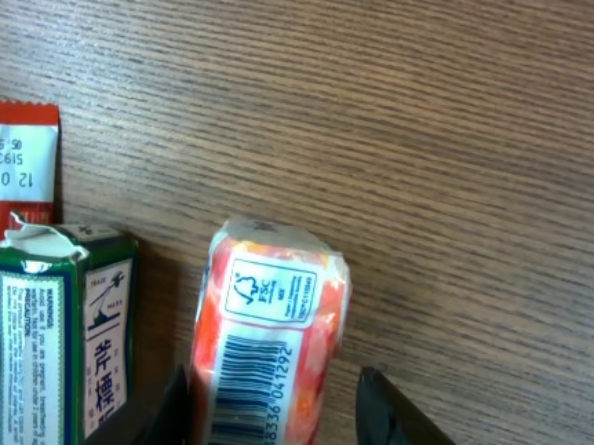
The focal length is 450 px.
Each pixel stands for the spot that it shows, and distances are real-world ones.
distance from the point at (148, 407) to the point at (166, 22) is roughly 11.7 centimetres
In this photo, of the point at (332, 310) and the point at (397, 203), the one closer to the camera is the point at (332, 310).
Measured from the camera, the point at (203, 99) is 13.9 centimetres away.
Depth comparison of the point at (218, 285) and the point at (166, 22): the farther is the point at (166, 22).
